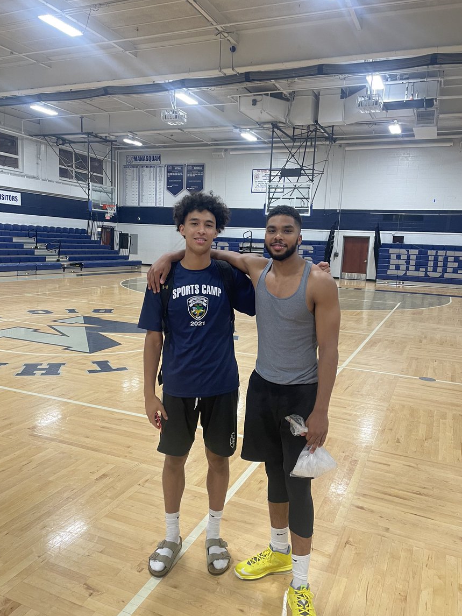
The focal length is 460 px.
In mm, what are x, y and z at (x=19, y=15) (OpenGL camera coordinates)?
(-4698, 6489, -10211)

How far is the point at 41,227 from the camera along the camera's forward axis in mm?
20197

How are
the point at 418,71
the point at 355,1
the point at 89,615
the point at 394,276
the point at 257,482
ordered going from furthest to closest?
1. the point at 394,276
2. the point at 418,71
3. the point at 355,1
4. the point at 257,482
5. the point at 89,615

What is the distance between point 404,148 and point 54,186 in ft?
51.5

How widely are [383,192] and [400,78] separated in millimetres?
8790

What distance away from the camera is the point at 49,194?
68.9 ft

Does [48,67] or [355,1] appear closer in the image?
[355,1]

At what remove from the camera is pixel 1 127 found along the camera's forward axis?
60.3ft

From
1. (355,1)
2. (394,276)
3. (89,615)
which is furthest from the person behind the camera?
(394,276)

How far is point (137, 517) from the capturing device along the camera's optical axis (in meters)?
2.51

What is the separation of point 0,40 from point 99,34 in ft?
10.1

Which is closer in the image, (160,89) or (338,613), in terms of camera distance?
(338,613)

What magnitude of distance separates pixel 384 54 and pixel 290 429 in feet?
31.1

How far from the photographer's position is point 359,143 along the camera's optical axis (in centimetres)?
2005

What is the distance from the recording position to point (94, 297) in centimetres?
1136

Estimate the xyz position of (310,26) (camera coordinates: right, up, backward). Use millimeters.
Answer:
(1658, 5873, -9600)

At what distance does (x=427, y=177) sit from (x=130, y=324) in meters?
16.1

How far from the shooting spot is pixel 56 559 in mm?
2153

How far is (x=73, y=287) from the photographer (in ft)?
43.4

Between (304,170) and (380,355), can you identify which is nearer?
(380,355)

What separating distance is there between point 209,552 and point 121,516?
0.60 meters

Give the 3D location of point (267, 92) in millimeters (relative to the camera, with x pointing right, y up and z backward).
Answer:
(1047, 6163, -13178)

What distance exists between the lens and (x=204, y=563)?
2.18 metres
